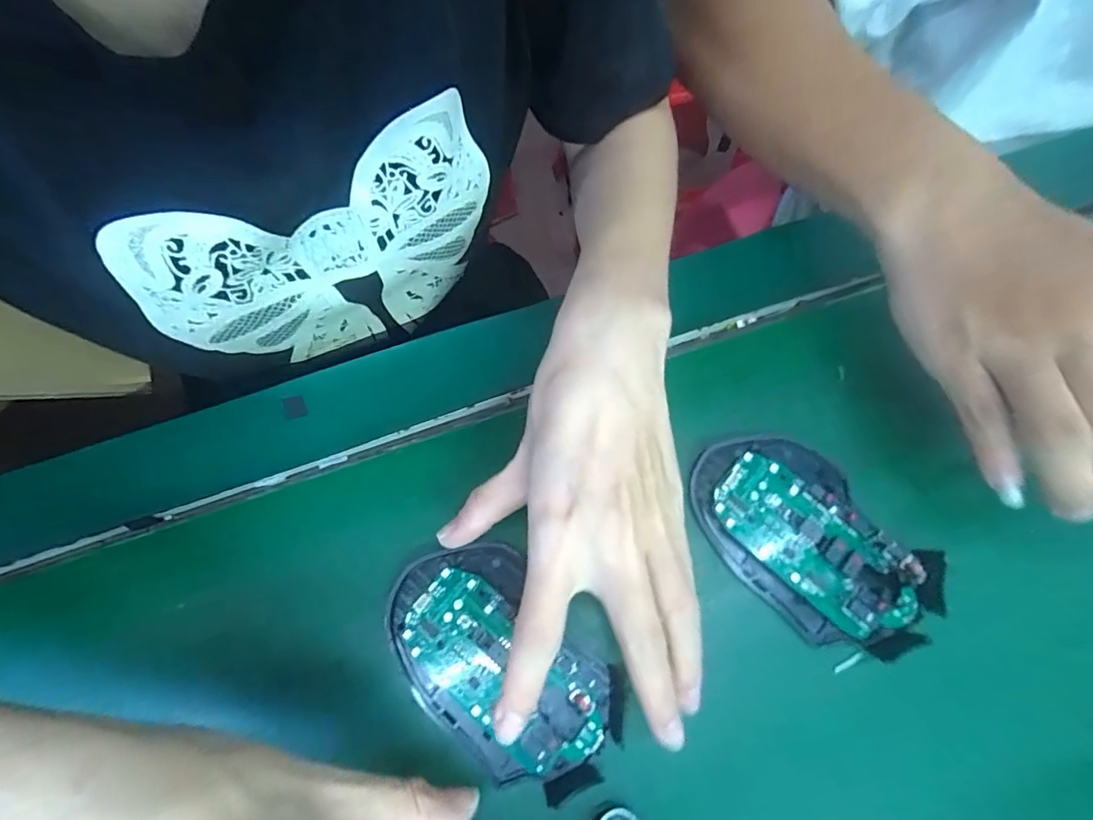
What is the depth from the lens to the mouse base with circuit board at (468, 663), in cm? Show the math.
Opposite edges: (409, 564), (601, 782)
Physical size parallel to the image plane ≈ 13.1 cm
Size in pixels = sqrt((601 - 409)^2 + (782 - 564)^2) = 290 px
Focal length ≈ 490 px
Depth = focal length * physical size / size in pixels = 490 * 13.1 / 290 = 22.1 cm
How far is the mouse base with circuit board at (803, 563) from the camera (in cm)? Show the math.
Opposite edges: (698, 456), (929, 641)
Physical size parallel to the image plane ≈ 14.1 cm
Size in pixels = sqrt((929 - 698)^2 + (641 - 456)^2) = 296 px
Depth = focal length * physical size / size in pixels = 490 * 14.1 / 296 = 23.3 cm
